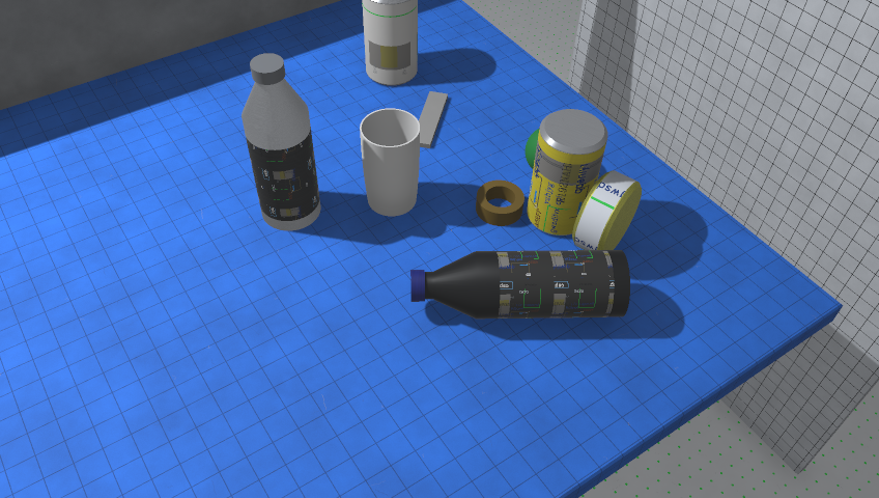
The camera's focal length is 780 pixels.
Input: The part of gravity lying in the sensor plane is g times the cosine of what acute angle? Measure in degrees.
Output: about 49 degrees
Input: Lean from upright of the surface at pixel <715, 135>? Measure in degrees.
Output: about 0 degrees
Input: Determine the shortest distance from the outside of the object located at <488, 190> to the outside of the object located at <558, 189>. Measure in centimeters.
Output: about 0.4 cm
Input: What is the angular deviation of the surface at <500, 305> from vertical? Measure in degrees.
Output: about 14 degrees
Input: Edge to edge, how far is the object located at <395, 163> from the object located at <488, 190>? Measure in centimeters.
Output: about 6.4 cm
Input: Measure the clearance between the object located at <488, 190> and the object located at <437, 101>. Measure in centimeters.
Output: about 9.7 cm
